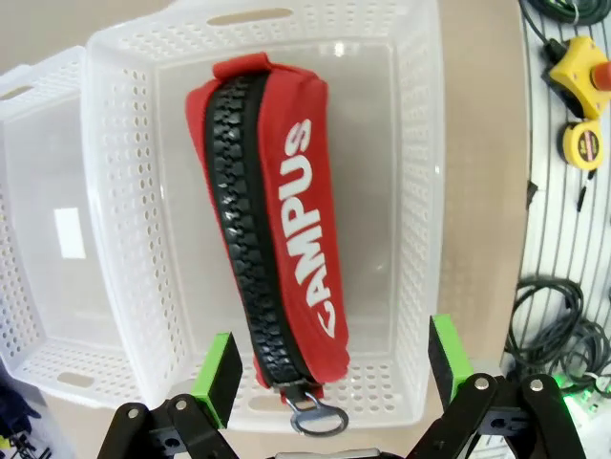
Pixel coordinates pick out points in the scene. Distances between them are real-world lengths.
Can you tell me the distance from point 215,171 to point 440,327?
119mm

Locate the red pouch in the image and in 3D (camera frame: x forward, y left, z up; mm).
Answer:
(282,220), at (177, 13, 8)

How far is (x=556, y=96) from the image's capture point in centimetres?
33.6

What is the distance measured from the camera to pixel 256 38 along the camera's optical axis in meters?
0.215

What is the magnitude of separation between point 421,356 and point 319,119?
0.166 meters

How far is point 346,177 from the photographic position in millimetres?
253

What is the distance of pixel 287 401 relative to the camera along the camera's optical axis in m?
0.206

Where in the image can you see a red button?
(601,76)

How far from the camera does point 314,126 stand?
0.636 ft

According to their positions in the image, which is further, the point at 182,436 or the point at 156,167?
the point at 156,167

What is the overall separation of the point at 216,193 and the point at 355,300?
0.530 ft

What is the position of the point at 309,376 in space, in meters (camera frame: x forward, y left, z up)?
(0.197, -0.001, -0.085)

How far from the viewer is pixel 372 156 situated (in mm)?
247

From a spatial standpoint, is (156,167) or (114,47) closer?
(114,47)

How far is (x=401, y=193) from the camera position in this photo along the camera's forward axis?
248 millimetres

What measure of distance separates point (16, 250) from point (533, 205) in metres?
0.625

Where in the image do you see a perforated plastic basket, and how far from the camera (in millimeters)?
(420, 191), 204 millimeters

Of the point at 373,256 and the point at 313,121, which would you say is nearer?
the point at 313,121

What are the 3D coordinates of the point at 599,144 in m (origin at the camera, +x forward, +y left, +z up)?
(0.305, -0.357, 0.111)

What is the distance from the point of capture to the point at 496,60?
219 mm
